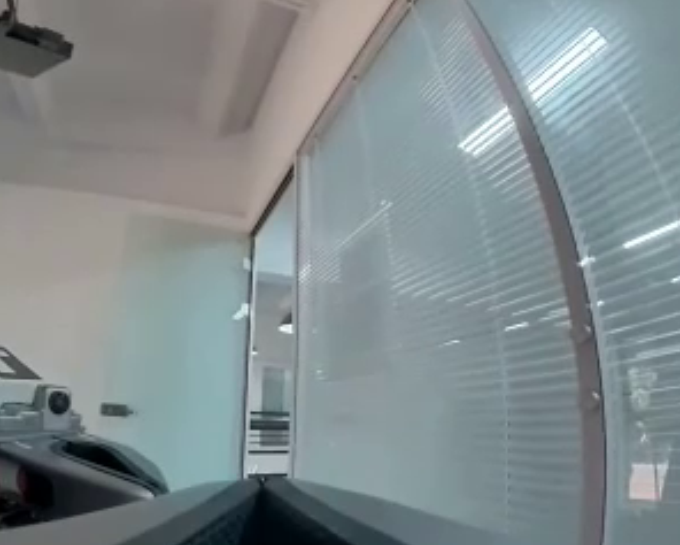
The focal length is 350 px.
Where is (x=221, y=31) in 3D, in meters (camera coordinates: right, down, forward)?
(-0.693, -1.594, 1.956)

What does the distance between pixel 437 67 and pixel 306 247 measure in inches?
32.57

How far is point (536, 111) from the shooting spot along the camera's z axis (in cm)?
61.1

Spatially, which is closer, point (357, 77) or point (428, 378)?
point (428, 378)

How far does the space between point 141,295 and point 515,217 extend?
202.7 centimetres

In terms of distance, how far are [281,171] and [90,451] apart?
188.7cm

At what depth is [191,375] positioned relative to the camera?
1.90m

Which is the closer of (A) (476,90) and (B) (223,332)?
(A) (476,90)

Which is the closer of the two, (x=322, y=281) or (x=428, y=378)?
(x=428, y=378)

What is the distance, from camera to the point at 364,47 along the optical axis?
1217 millimetres

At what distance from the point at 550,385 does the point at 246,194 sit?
7.951 ft

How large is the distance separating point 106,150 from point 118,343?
152.6 cm

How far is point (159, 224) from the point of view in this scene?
83.84 inches

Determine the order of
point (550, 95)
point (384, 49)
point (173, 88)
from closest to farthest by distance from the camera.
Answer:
point (550, 95) → point (384, 49) → point (173, 88)

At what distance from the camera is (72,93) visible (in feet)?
6.76

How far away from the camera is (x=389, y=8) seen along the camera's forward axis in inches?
42.81

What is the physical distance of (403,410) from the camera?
80.6 centimetres

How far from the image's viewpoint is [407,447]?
758mm

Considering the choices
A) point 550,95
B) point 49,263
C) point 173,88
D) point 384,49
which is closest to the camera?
point 550,95

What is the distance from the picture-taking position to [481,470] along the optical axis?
1.914ft

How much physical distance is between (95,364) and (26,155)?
5.634 feet

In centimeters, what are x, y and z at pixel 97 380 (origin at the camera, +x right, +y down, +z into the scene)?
(-138.7, 61.1, 161.8)

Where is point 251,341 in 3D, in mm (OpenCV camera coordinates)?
(-571, 448, 2166)
